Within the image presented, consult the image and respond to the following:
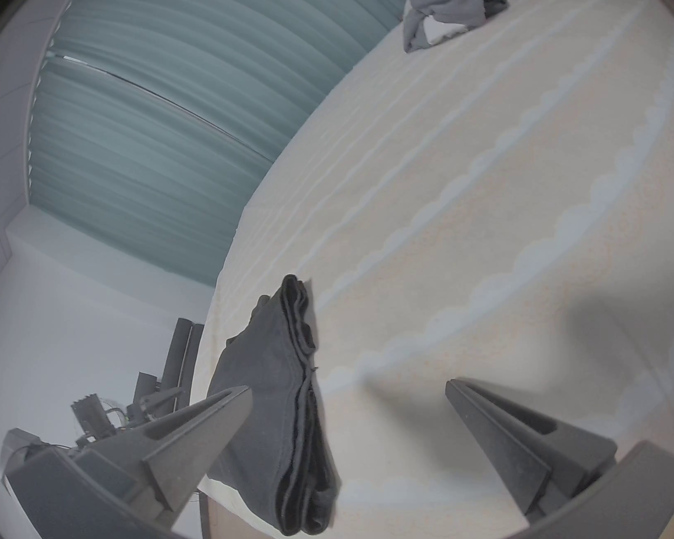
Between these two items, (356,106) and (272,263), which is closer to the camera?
(272,263)

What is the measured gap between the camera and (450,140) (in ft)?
0.496

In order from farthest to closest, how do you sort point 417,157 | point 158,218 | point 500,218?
1. point 158,218
2. point 417,157
3. point 500,218

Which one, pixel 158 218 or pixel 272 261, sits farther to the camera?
pixel 158 218

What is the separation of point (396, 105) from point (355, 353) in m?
0.324

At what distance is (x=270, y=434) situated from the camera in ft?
0.490

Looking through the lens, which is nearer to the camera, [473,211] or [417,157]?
[473,211]

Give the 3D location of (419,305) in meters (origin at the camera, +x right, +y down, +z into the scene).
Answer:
(0.049, 0.021, 0.120)

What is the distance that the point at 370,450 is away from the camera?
96 mm

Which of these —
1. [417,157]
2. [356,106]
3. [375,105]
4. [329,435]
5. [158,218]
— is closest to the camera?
[329,435]

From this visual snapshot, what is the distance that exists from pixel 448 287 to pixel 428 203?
0.225 feet

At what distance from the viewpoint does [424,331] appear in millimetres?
109

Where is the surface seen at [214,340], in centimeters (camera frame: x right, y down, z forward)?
(-32.8, 18.6, 50.7)

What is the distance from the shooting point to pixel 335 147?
1.215ft

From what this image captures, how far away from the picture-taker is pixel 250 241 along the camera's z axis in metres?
0.607

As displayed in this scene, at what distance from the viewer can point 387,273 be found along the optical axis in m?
0.150

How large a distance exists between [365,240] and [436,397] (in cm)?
13.3

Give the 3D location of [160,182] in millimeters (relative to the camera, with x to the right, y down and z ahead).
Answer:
(-1409, -710, 1354)

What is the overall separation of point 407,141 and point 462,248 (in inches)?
5.87

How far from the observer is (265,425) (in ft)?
0.526

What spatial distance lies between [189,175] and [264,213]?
131.6 centimetres

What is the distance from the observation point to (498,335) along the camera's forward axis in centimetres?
7.9

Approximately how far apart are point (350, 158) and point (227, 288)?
0.535 m
